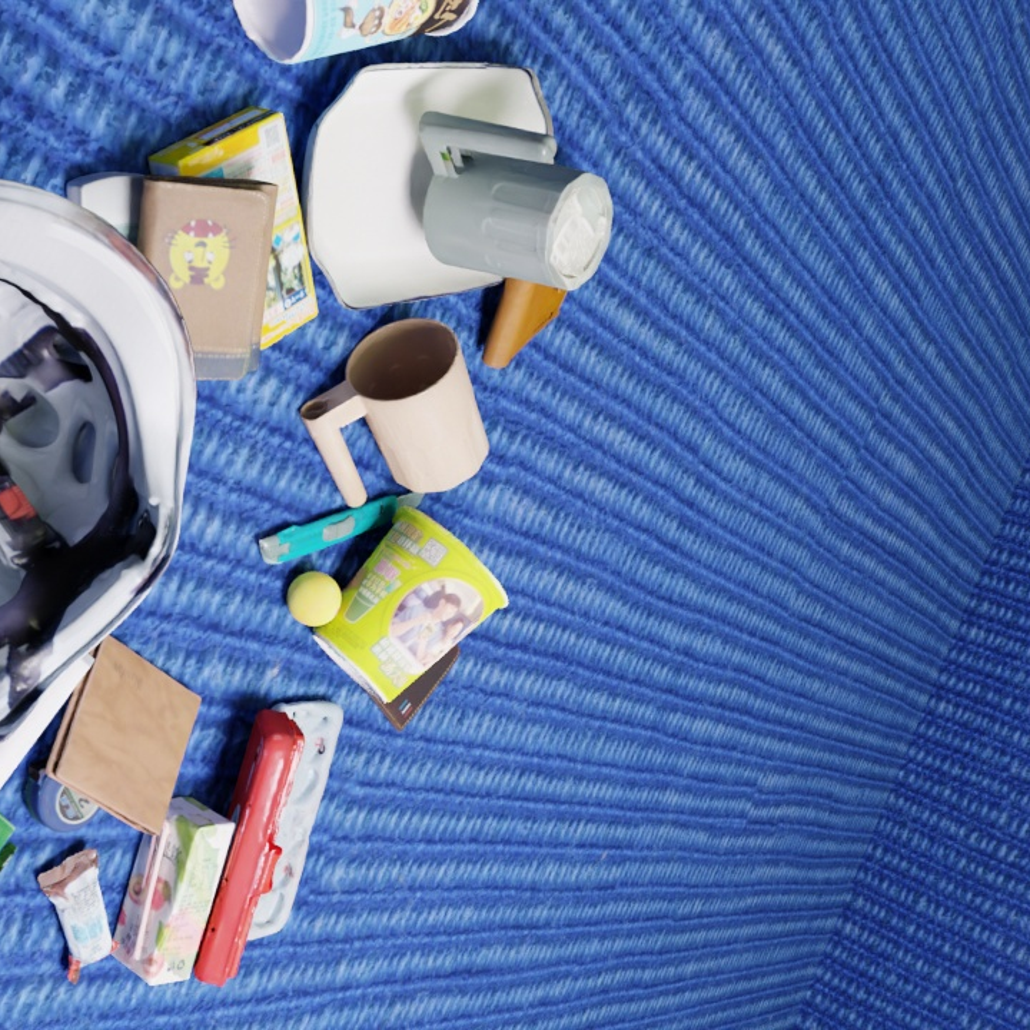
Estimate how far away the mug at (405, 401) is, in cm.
95.9
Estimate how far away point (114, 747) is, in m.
0.85
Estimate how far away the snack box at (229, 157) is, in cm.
81.3
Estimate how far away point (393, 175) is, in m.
0.91
